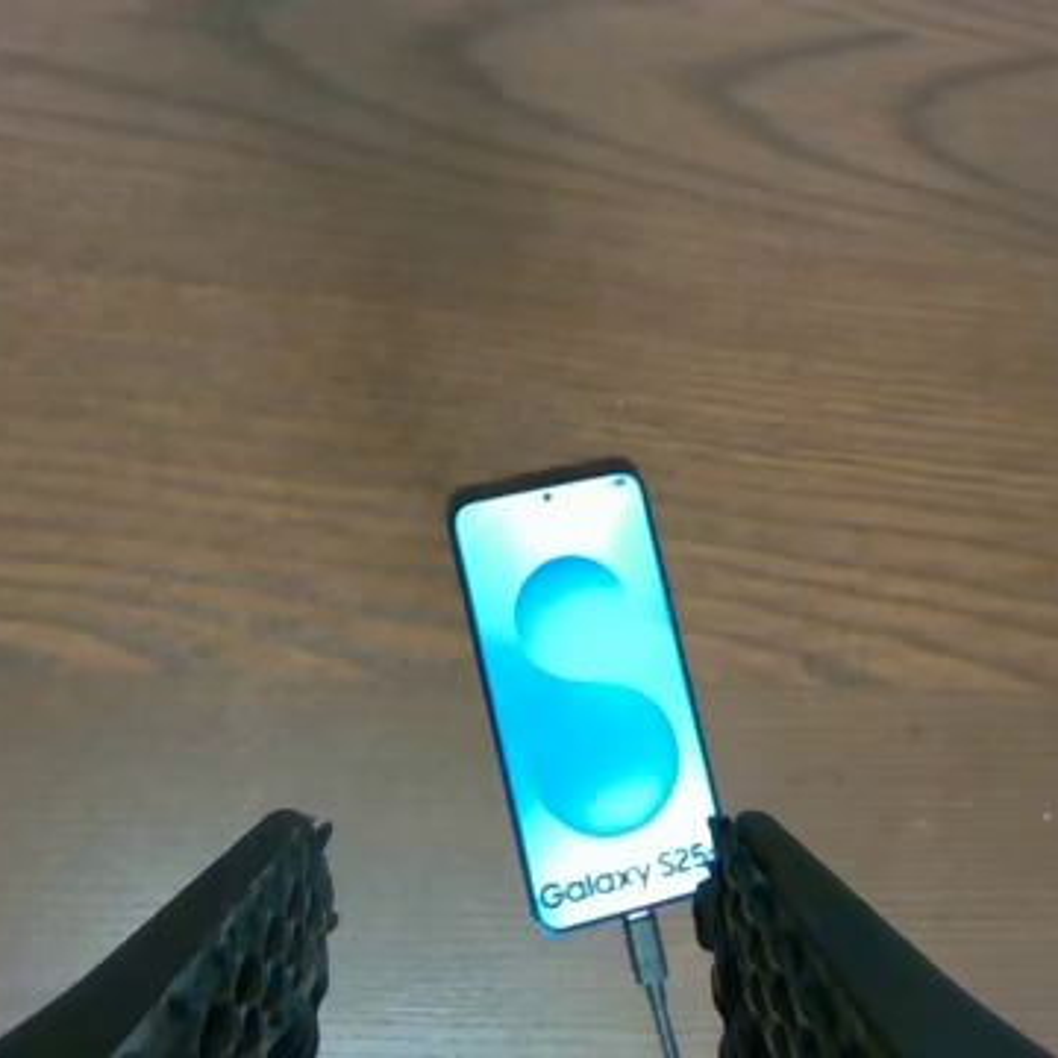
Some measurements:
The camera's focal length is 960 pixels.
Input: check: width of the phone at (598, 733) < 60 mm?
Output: No.
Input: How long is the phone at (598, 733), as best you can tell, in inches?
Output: 6.4 in.
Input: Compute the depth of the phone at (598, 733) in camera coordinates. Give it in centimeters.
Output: 34.6 cm.
